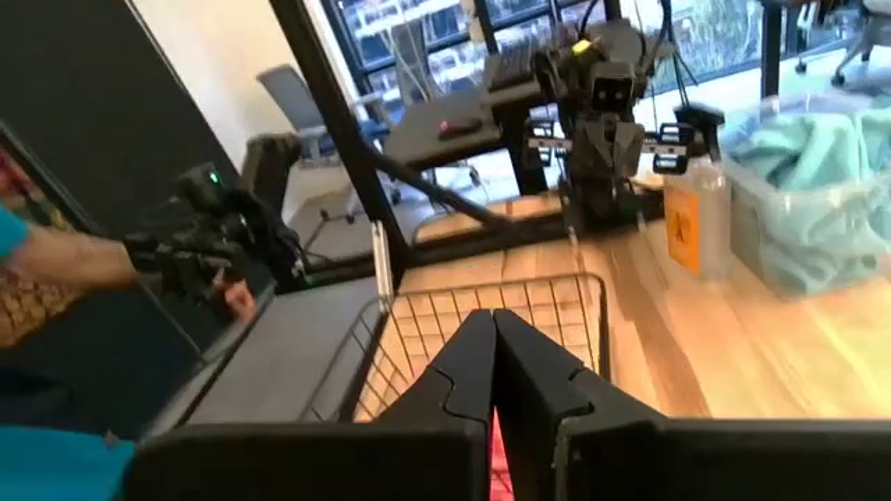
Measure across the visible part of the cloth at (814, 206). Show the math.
True span ~ 19.1 cm
Opposite edges: (808, 114), (820, 289)
Span in pixels = sqrt((820 - 808)**2 + (289 - 114)**2) = 175 px
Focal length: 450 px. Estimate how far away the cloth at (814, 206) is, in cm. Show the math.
Distance = focal length * true span / span in pixels = 450 * 19.1 / 175 = 49.1 cm
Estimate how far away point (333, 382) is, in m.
0.663
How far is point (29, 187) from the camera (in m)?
1.707
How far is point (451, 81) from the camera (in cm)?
345.7
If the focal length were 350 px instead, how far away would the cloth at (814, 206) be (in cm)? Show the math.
Distance = focal length * true span / span in pixels = 350 * 19.1 / 175 = 38.2 cm
